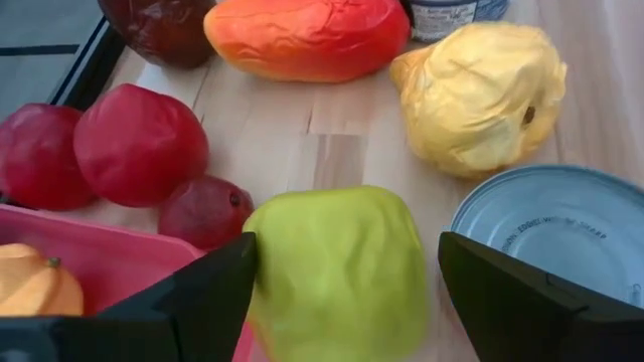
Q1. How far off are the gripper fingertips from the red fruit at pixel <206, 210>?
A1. Approx. 7.8 centimeters

